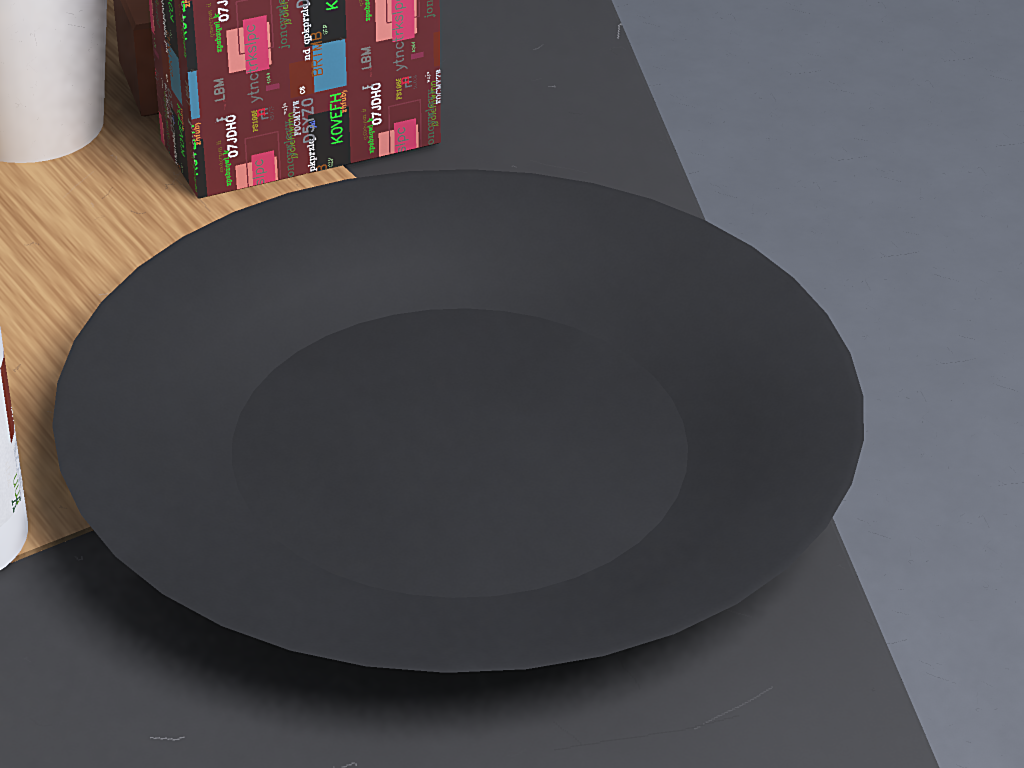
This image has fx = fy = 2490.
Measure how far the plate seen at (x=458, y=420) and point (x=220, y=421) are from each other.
About 7.3 cm, straight-line.
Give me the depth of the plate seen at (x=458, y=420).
Maybe 77.2 cm.
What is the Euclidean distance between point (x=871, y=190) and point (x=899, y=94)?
Close to 19.5 cm.
